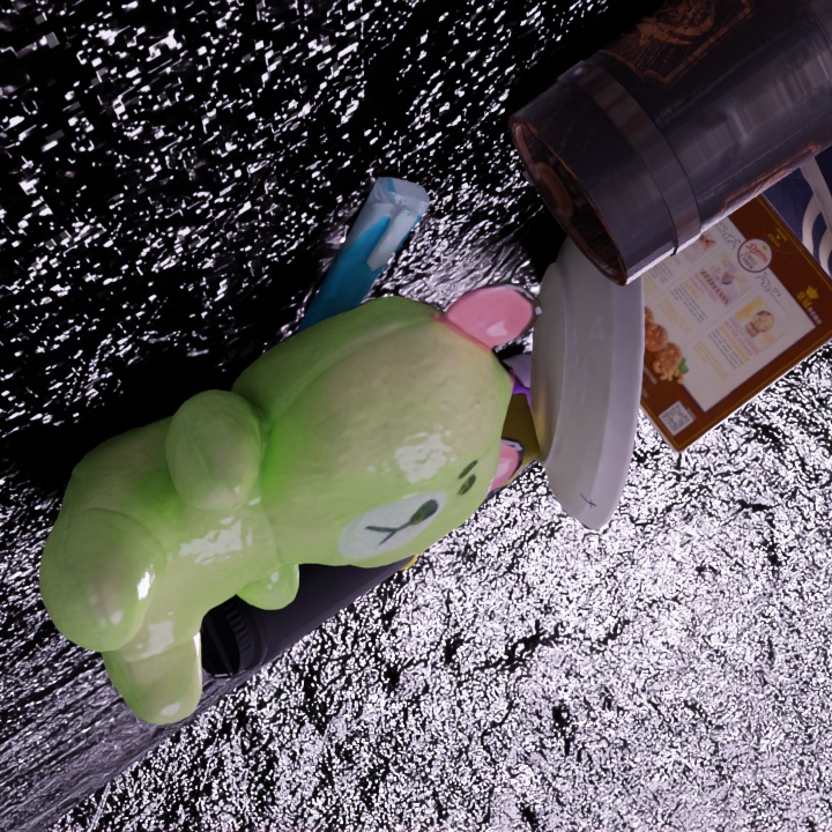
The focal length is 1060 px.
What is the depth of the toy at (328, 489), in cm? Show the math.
Opposite edges: (62, 635), (534, 305)
True span ≈ 22.5 cm
Span in the image = sqrt((534 - 62)^2 + (635 - 305)^2) = 576 px
Distance = focal length * true span / span in the image = 1060 * 22.5 / 576 = 41.4 cm
